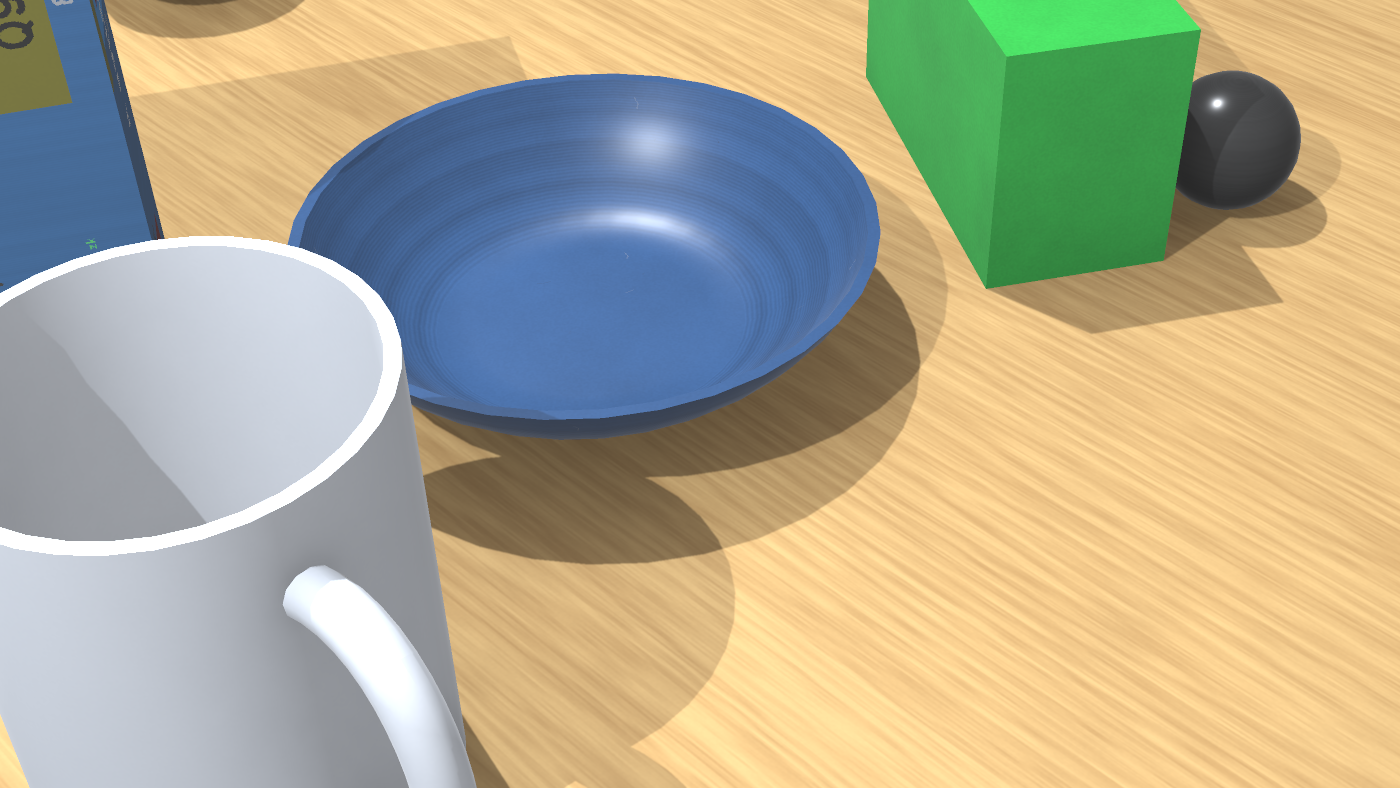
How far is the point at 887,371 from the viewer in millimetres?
470

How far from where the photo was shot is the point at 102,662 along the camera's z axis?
0.973 ft

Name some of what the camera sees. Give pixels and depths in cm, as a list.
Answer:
- ball [1237,141]: 49.3 cm
- bowl [598,249]: 50.5 cm

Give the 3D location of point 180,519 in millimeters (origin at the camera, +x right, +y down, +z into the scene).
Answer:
(-104, 25, 380)

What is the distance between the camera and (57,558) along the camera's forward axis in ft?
0.93

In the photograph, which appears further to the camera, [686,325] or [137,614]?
[686,325]

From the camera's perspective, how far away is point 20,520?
349mm

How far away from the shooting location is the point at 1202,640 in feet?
1.31

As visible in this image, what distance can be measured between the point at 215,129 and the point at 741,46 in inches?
6.38

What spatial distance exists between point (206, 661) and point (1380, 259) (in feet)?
1.10

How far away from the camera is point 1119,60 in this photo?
1.501 feet

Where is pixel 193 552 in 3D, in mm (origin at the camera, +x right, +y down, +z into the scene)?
(-76, 24, 284)

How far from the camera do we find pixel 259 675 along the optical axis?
305 millimetres

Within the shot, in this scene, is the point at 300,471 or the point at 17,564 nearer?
the point at 17,564

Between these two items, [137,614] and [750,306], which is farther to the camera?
[750,306]

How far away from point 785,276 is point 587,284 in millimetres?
52

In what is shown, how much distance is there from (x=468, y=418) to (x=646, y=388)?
58 millimetres

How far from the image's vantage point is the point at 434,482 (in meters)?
0.44
